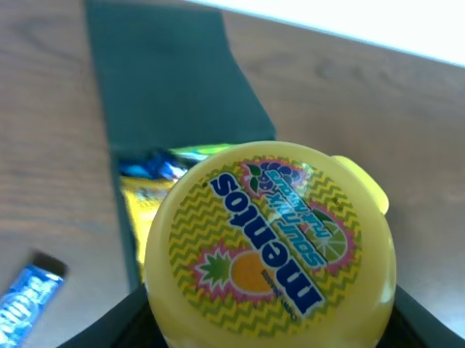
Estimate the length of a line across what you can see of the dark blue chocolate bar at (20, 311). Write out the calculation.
Actual span ≈ 3.8 cm
Endpoints: (1, 298), (34, 321)
Apparent span = √((34 - 1)² + (321 - 298)²) = 40 px
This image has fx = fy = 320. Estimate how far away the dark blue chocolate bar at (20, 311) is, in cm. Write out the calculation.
Depth = focal length × actual span / apparent span = 320 × 3.8 / 40 = 30.4 cm
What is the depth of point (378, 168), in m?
0.60
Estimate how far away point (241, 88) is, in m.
0.46
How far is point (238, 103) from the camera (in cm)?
43.5
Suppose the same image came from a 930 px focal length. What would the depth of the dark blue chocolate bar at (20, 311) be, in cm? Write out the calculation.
Depth = focal length × actual span / apparent span = 930 × 3.8 / 40 = 88.3 cm
